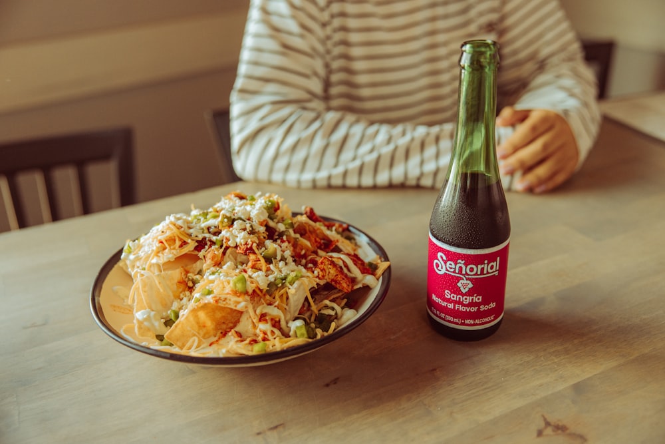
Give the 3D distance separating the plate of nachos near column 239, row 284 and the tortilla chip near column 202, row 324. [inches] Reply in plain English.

A string stretched from the plate of nachos near column 239, row 284 to the tortilla chip near column 202, row 324 would measure 1.6 inches.

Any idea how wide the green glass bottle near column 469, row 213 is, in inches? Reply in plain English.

The width across the green glass bottle near column 469, row 213 works out to 2.3 inches.

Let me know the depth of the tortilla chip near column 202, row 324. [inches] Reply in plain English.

The tortilla chip near column 202, row 324 has a depth from the camera of 26.8 inches.

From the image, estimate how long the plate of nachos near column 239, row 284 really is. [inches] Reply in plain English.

The real-world length of the plate of nachos near column 239, row 284 comes to approximately 9.5 inches.

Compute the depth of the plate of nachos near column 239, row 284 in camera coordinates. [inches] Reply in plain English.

Judging by eye, the plate of nachos near column 239, row 284 is 26.7 inches from the camera.

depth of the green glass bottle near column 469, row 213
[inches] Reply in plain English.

From the lens, the green glass bottle near column 469, row 213 is about 26.7 inches away.

